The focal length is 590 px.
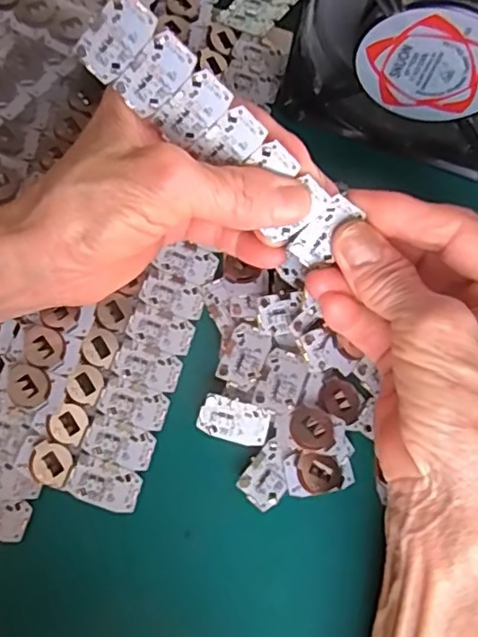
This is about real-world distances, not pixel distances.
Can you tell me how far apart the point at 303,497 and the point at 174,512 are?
0.182 ft

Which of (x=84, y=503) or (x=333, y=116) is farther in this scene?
(x=333, y=116)

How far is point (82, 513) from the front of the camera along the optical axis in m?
0.25

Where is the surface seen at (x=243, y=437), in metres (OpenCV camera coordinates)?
(0.001, 0.052, 0.263)

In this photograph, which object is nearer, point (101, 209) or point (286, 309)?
point (101, 209)

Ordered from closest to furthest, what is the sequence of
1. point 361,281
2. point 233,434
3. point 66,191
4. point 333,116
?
1. point 66,191
2. point 361,281
3. point 233,434
4. point 333,116

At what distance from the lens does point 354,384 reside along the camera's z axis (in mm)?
272

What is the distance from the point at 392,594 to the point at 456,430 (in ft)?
0.22

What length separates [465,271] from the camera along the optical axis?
23.4 centimetres

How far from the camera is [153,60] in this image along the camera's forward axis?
0.21 metres

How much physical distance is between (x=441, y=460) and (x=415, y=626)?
5.8 cm

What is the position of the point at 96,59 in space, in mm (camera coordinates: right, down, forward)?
(-51, -93, 207)

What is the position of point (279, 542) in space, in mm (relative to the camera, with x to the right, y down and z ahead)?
(16, 93, 253)

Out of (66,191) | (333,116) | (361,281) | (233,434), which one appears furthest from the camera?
(333,116)

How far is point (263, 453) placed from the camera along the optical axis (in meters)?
0.26

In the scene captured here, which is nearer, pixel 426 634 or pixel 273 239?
pixel 426 634

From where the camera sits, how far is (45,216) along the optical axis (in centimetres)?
20.3

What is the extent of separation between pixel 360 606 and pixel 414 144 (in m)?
0.22

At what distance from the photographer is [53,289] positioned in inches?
8.69

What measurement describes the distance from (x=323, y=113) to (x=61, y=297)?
0.17 m

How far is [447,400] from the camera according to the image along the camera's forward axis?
0.20m

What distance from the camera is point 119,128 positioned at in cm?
21.1

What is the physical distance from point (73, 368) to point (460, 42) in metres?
0.21
